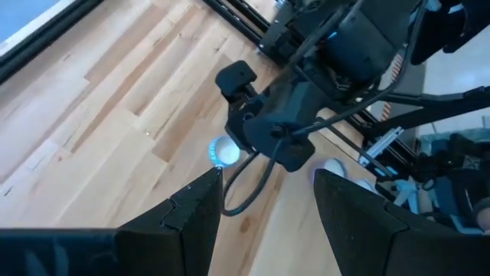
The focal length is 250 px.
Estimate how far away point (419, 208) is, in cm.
216.7
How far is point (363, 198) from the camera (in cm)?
7.5
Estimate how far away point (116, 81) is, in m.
0.46
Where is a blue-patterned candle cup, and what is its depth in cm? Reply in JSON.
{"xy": [223, 149], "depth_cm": 50.1}
